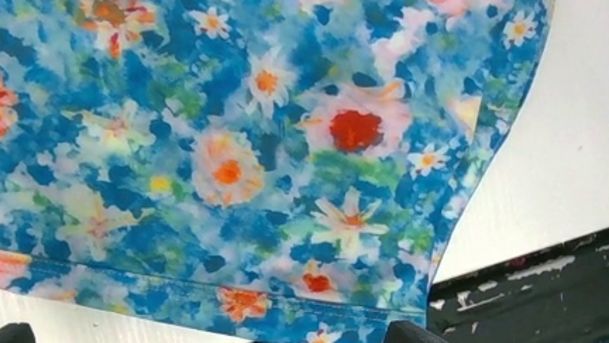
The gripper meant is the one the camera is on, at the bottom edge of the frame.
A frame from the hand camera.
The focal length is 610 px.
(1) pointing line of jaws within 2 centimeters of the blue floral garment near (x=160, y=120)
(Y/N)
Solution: N.
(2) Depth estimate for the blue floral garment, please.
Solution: About 28.2 centimeters.
